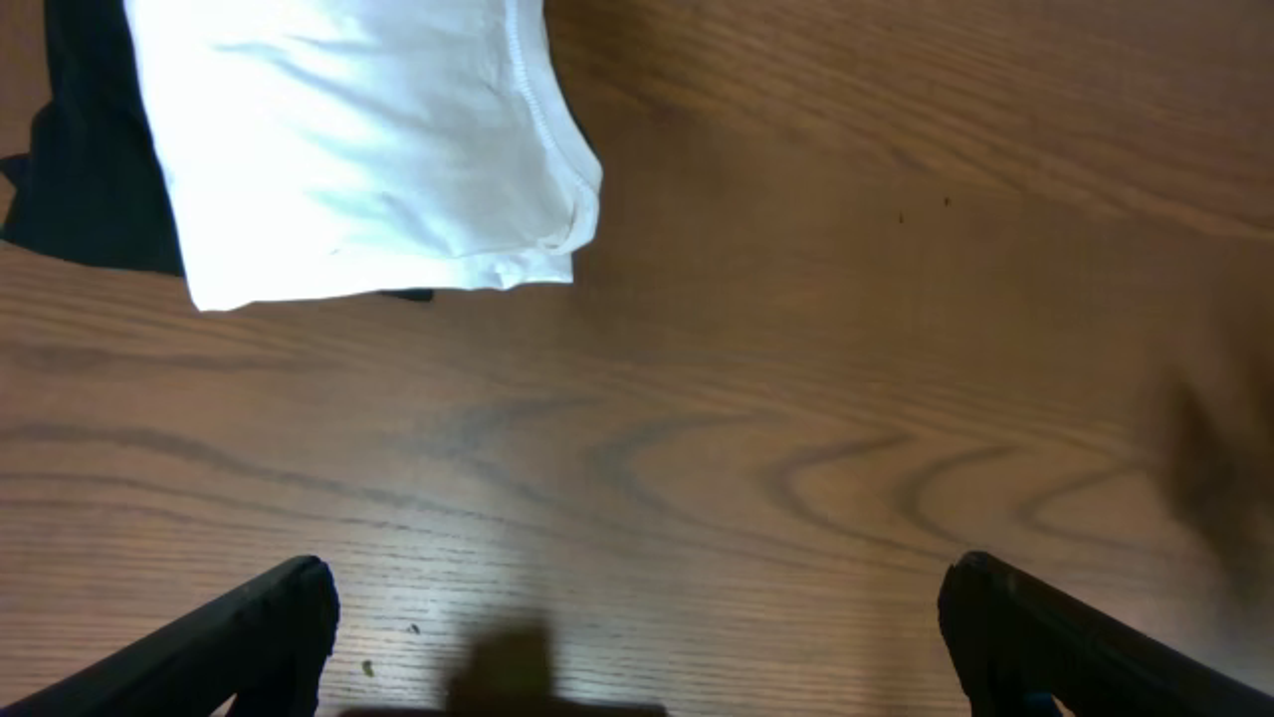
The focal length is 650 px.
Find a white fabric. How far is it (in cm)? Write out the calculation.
Pixel: (379, 162)
Endpoints: (157, 156), (572, 124)
Span in the image = sqrt((572 - 157)^2 + (156 - 124)^2) = 416 px
Real span: about 19.2 cm
Depth = focal length * real span / span in the image = 650 * 19.2 / 416 = 30.0 cm
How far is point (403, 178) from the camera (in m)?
0.302
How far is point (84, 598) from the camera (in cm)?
33.7
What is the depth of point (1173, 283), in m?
0.485
